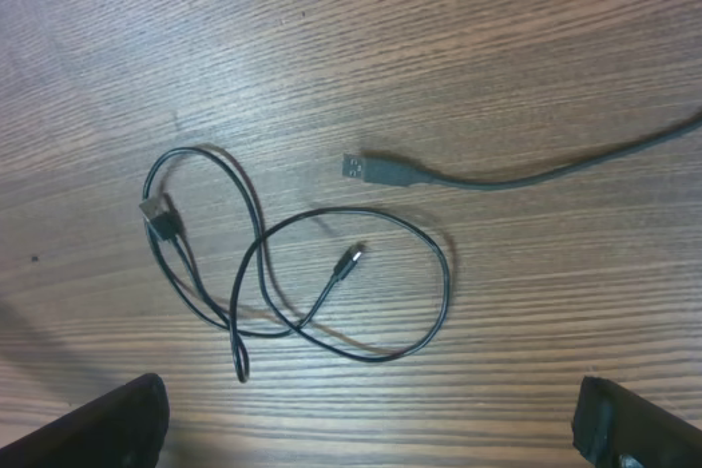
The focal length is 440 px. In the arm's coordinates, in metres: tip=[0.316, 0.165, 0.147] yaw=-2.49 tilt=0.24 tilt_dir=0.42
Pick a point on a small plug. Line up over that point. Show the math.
Small plug: at (161, 214)
Where the gripper would land: (445, 201)
Gap right in the image ~ -0.184 m
Gap up in the image ~ -0.022 m
Image right, in the arm's axes = (cos(yaw), sin(yaw)) = (cos(-2.49), sin(-2.49)) = (-0.795, -0.606)
Image up, in the arm's axes = (-sin(yaw), cos(yaw)) = (0.606, -0.795)
Move = gap right * image right + gap up * image up = -0.184 * (-0.795, -0.606) + (-0.022) * (0.606, -0.795) = (0.133, 0.129) m
Goal = tip + move = (0.316, 0.165) + (0.133, 0.129) = (0.449, 0.294) m
Length of the move = sqrt(0.133**2 + 0.129**2) = 0.185 m
Lined up already (within 0.02 m)? 0.185 >= 0.02, so no
